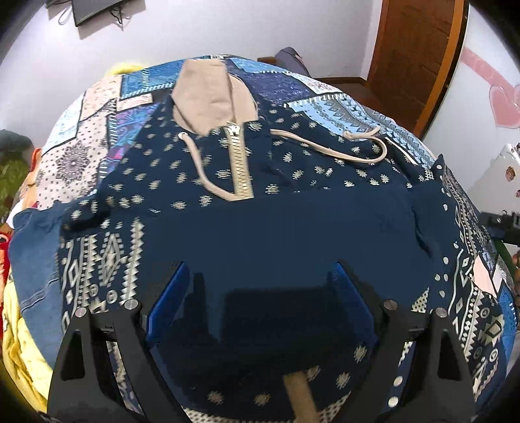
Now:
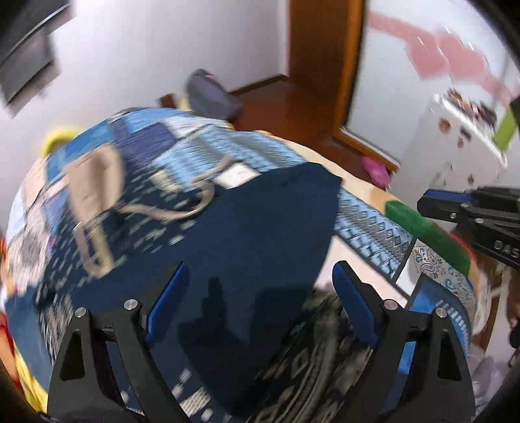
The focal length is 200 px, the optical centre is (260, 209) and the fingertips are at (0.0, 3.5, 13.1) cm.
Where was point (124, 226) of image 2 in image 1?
[274, 151]
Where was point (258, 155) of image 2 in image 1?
[401, 138]
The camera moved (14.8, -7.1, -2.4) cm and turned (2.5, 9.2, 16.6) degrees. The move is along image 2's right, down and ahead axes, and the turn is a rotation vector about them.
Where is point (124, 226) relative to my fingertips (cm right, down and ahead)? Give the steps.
In image 1: (274, 151)
Lens distortion: too large to triangulate
Estimated depth ≈ 22.4 cm
Right of the camera ≈ -18.4 cm
Down from the camera ≈ 2.4 cm
Offset = (right, down, depth) - fingertips = (-18.4, 2.4, 22.4) - (0.0, 3.5, 13.1) = (-18.4, -1.1, 9.3) cm
Between the fingers? no
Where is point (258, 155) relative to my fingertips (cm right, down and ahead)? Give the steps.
In image 1: (401, 138)
Lens distortion: too large to triangulate
Estimated depth ≈ 30.7 cm
Right of the camera ≈ -0.3 cm
Down from the camera ≈ -8.5 cm
Offset = (right, down, depth) - fingertips = (-0.3, -8.5, 30.7) - (0.0, 3.5, 13.1) = (-0.3, -12.0, 17.6) cm
Between the fingers? no
